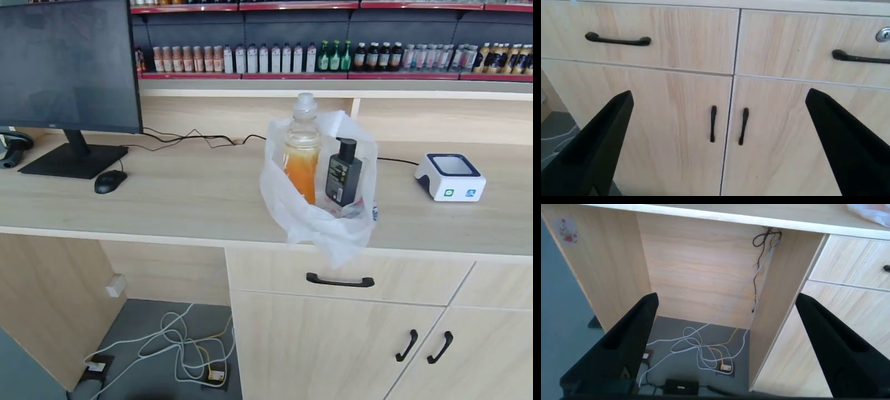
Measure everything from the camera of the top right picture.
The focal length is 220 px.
What's the range from the camera to the cupboard doors near (x=658, y=141), in inches? Reply in plain English.
=> I'd estimate 22.3 in.
Find the depth of the surface at (x=822, y=176). I need it in inches. Reply in plain English.
=> It's about 24.9 in away.
What depth does the camera see the surface at (x=766, y=106) at, in inches? Reply in plain English.
=> I'd say 17.2 in.
